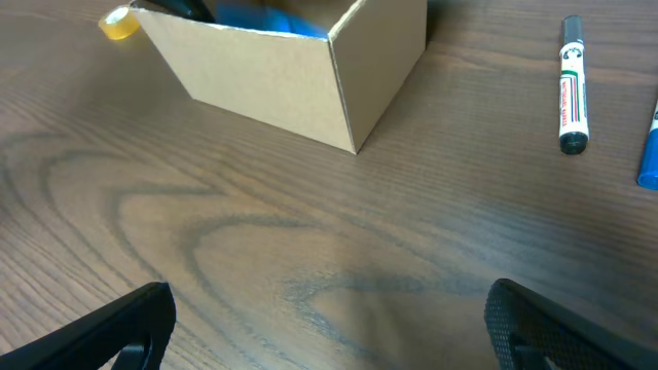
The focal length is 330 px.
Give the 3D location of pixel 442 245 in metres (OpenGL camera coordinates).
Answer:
(0.070, -0.037, -0.201)

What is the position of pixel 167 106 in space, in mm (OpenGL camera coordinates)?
(-163, 79, -340)

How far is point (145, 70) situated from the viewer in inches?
15.32

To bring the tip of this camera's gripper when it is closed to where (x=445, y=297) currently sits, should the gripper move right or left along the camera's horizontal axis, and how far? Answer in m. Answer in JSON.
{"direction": "right", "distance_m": 0.067}

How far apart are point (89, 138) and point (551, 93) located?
421 mm

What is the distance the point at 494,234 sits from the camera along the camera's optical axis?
0.647ft

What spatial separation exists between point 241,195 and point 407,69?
17.3cm

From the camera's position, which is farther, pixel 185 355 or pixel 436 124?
pixel 436 124

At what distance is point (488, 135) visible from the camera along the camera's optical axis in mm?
237

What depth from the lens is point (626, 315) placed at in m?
0.16

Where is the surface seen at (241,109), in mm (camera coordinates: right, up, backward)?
(-75, 66, -294)

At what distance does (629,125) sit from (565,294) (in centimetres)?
13.0

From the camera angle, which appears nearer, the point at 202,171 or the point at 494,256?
the point at 494,256

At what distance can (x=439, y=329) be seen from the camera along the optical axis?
17.6cm

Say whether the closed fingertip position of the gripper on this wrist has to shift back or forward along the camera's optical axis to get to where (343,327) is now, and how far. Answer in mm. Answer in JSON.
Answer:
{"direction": "forward", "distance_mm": 93}

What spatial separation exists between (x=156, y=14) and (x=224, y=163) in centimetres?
11.7

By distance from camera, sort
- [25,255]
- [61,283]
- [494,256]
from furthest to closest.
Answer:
[25,255]
[61,283]
[494,256]

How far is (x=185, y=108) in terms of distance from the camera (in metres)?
0.33

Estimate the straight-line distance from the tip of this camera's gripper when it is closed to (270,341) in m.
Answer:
0.12

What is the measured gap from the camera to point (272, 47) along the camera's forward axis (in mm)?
196

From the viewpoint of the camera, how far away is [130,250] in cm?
24.9

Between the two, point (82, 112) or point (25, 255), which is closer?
point (25, 255)

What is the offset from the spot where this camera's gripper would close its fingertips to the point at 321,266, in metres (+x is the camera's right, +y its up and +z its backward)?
(-0.003, -0.017, -0.115)

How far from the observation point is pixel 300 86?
216 mm

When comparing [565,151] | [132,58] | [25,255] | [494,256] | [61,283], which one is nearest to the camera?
[494,256]

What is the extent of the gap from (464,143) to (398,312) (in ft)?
0.42

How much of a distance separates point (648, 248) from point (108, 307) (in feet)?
0.80
